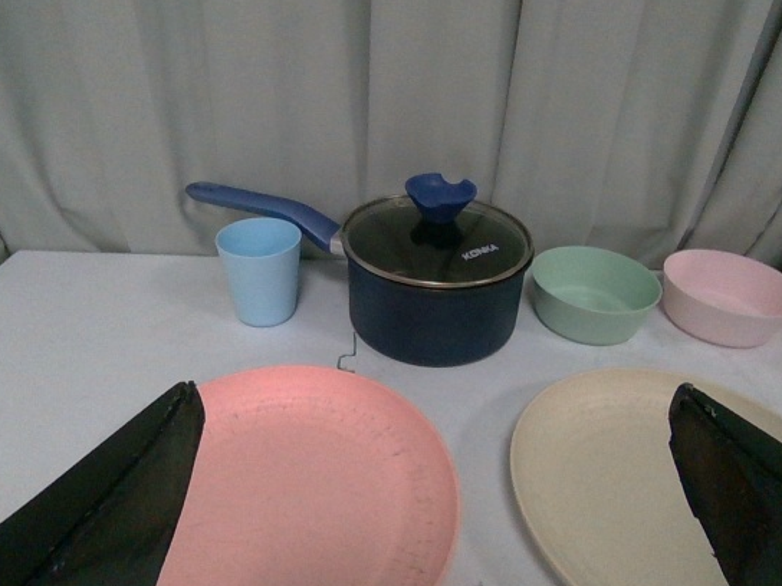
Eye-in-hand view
Which way is the pink plate at column 316, row 490 from the fingertips, left or right, and how far? I need it in inches. Tell me briefly. Answer: About 1.8 inches to the left, I think.
The pink plate at column 316, row 490 — depth? I need it in inches. Tell me briefly. Answer: About 15.0 inches.
